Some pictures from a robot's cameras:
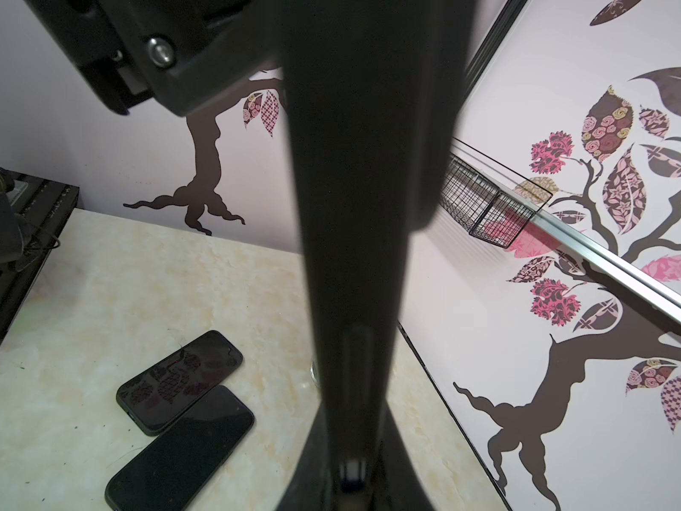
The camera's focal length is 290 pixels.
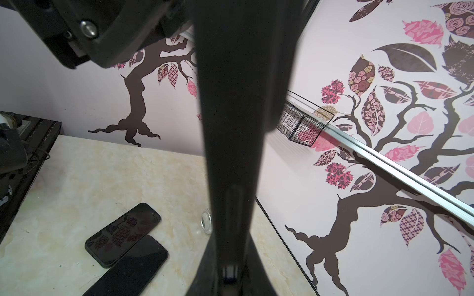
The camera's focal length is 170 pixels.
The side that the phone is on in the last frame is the left.
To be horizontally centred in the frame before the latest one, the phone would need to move right.
